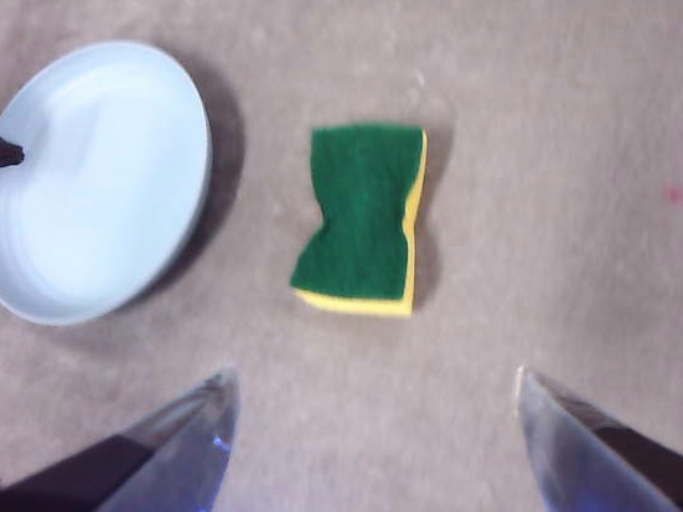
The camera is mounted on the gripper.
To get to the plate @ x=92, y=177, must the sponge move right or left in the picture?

left

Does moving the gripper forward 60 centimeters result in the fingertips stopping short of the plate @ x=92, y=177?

no

